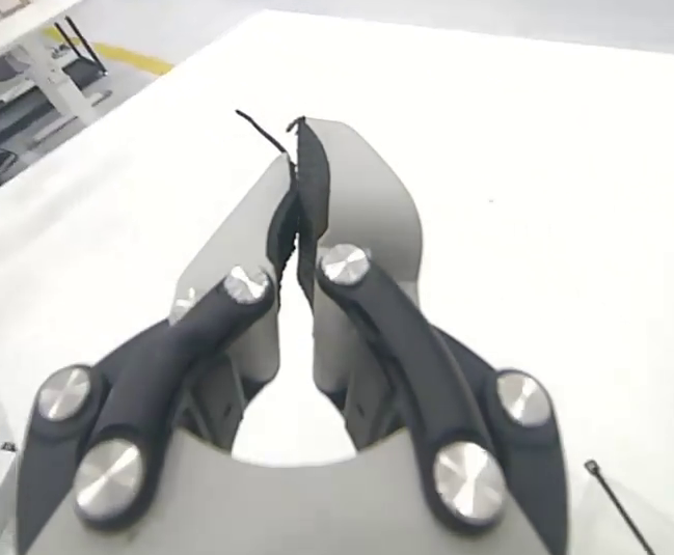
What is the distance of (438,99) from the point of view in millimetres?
451

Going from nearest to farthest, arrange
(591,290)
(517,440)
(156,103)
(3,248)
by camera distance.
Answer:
(517,440), (591,290), (3,248), (156,103)

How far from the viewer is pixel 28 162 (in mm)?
2062

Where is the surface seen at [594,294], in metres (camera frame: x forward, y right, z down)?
(0.311, 0.159, 0.005)

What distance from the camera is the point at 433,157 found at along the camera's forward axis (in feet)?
1.34

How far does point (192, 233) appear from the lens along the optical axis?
1.440 ft

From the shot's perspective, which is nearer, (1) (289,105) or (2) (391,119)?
(2) (391,119)

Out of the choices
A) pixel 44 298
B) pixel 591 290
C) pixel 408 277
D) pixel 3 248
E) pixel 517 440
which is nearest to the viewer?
pixel 517 440

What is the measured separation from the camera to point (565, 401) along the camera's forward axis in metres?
0.28

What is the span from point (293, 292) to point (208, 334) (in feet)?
0.95

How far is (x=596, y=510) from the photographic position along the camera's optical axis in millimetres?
257

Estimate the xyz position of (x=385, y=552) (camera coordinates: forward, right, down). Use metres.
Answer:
(0.060, 0.005, 0.028)

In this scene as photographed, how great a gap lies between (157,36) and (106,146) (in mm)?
2297

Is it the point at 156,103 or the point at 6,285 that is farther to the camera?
the point at 156,103

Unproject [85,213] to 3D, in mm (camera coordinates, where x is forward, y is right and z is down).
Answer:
(504, -280, -74)

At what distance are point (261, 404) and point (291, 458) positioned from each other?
0.129ft

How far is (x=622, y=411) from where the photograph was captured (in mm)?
274

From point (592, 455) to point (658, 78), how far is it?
317mm

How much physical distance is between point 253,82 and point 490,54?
0.29 meters

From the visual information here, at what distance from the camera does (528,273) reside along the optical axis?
32.9 cm

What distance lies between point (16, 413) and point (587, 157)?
1.578ft

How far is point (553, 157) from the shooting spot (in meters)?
0.37

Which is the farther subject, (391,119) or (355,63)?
(355,63)
